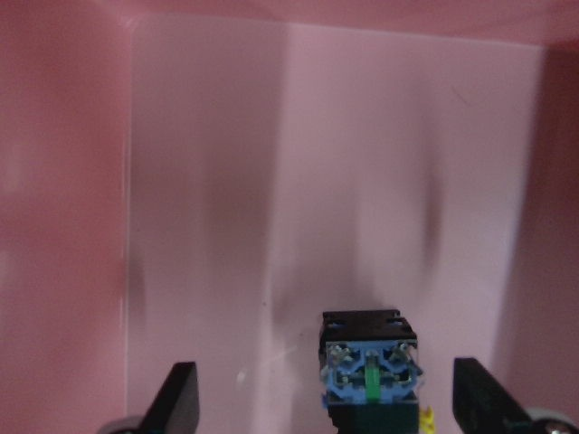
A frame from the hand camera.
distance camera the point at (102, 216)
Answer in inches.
The point at (102, 216) lies at roughly 6.0 inches from the camera.
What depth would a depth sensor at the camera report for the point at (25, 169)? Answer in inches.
The point at (25, 169) appears at a camera distance of 4.3 inches.
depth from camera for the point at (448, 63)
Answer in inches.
From the lens, the point at (448, 63) is about 6.2 inches away.
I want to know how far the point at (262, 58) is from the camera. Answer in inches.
From the viewpoint of this photo, the point at (262, 58) is 6.2 inches away.
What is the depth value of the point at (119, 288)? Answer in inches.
From where the picture was taken, the point at (119, 288) is about 6.7 inches away.
